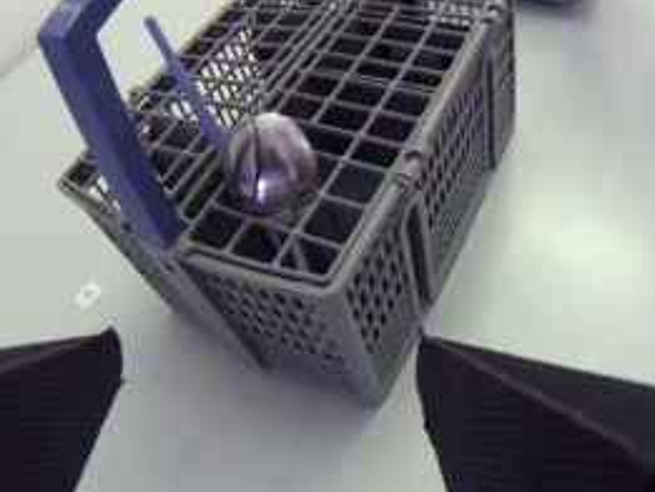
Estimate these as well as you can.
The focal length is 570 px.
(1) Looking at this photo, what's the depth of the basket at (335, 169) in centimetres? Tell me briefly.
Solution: Around 19.9 cm.
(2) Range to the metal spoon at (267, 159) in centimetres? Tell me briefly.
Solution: 18.3 cm from the camera.
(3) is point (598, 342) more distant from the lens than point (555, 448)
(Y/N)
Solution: Y.
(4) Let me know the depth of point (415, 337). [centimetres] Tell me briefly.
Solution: The depth is 27.6 cm.
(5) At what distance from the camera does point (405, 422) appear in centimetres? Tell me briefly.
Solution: About 26.3 cm.
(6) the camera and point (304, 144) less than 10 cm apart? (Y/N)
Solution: N.
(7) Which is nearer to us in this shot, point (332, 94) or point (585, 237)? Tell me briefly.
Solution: Point (332, 94).
